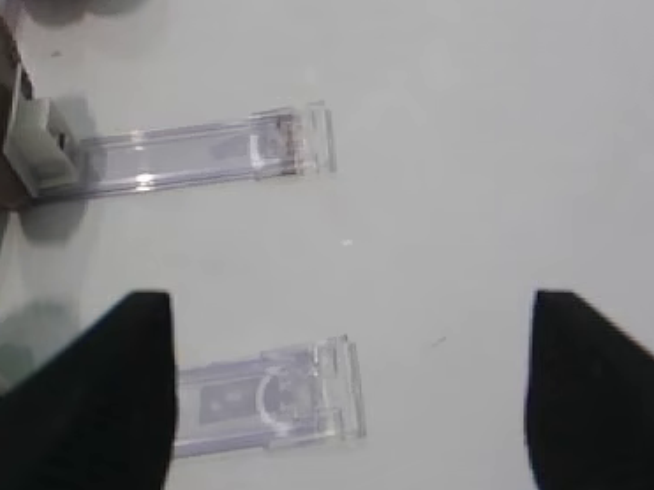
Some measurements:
**Question:** What's the distance from my viewpoint to the spot at (99,342)?
**Answer:** 10.2 centimetres

**Question:** Can you tell me which is farther away, the table at (579,39) or the spot at (353,277)?
**Answer:** the table at (579,39)

**Question:** Is the camera closer to the spot at (570,439) than to the spot at (25,275)? Return a boolean.
**Answer:** true

**Question:** what's the real distance the table at (579,39) to the spot at (16,161)
**Answer:** 27.9 centimetres

**Question:** The spot at (16,161) is how far from the camera?
**Answer:** 37.4 centimetres

**Question:** Is it more than 17 centimetres from the camera to the spot at (235,374)? Return a boolean.
**Answer:** true

**Question:** For the log: distance between the spot at (353,277) and the spot at (99,342)?
**Answer:** 27.1 centimetres

